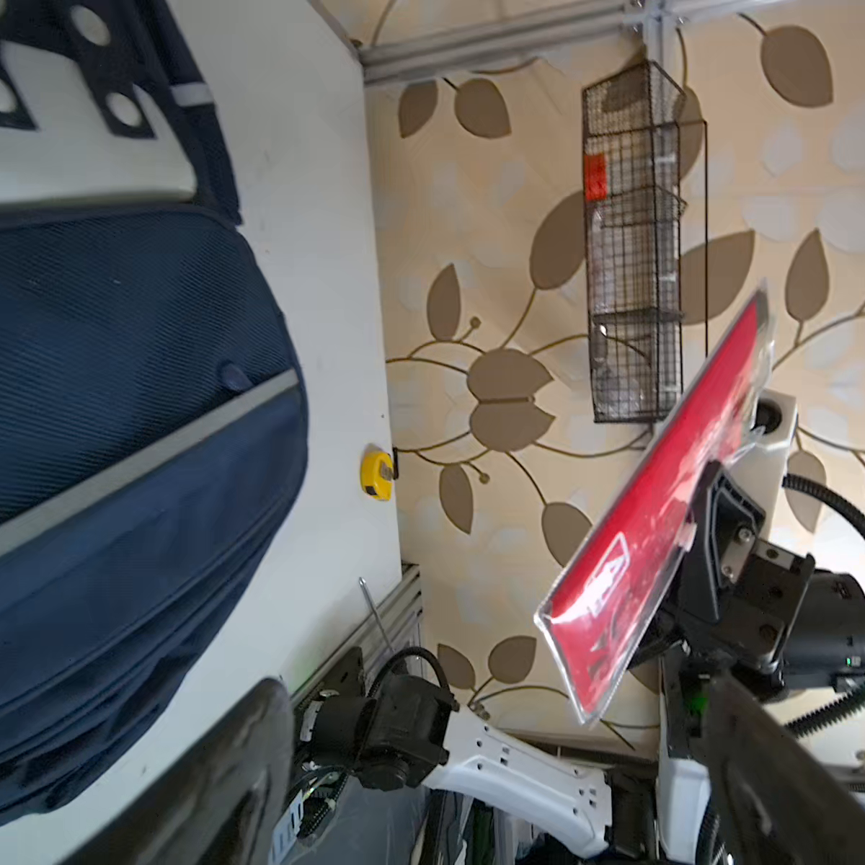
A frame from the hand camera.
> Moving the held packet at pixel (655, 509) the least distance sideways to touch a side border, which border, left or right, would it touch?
right
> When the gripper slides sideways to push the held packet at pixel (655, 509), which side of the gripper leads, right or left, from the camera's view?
right
